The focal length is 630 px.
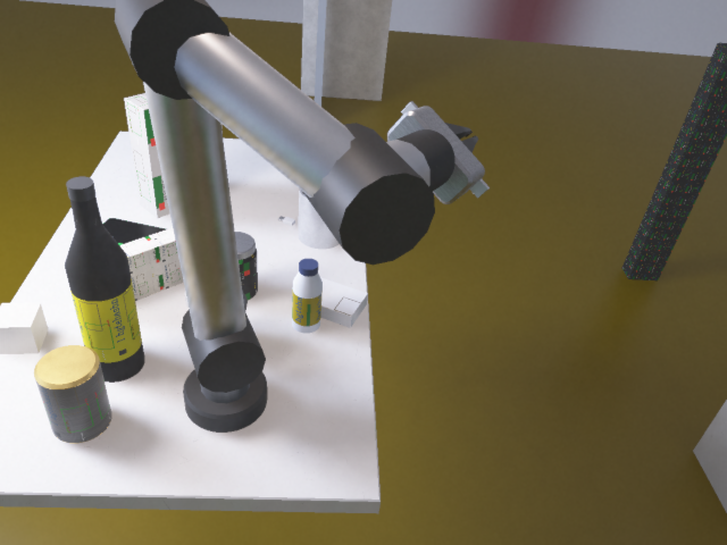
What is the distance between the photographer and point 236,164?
142.7 cm

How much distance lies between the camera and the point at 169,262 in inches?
40.72

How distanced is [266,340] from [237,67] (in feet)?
1.773

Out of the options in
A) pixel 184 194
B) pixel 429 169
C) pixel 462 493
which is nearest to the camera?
pixel 429 169

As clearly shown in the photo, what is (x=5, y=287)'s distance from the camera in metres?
2.209

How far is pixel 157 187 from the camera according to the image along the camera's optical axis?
46.77 inches

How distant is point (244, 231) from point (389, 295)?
120.6 cm

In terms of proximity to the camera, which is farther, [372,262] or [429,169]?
[429,169]

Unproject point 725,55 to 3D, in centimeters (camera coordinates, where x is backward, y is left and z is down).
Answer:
(-203.4, -117.6, -70.7)

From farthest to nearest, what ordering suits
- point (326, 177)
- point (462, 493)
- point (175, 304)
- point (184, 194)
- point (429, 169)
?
point (462, 493)
point (175, 304)
point (184, 194)
point (429, 169)
point (326, 177)

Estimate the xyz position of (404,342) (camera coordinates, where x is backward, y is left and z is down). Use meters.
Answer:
(-2.170, -0.144, 0.242)

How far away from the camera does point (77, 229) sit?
2.494ft

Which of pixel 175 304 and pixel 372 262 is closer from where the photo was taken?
pixel 372 262

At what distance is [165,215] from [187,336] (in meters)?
0.506

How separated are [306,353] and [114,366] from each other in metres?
0.276

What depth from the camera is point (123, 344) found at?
0.856m

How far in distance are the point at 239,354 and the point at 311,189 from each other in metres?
0.319

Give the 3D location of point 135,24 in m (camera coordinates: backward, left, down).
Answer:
(-0.503, 0.183, -0.199)

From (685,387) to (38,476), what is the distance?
2.015m

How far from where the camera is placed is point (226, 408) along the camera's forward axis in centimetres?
82.5

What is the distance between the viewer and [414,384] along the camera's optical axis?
2017mm

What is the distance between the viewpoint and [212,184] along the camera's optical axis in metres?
0.633
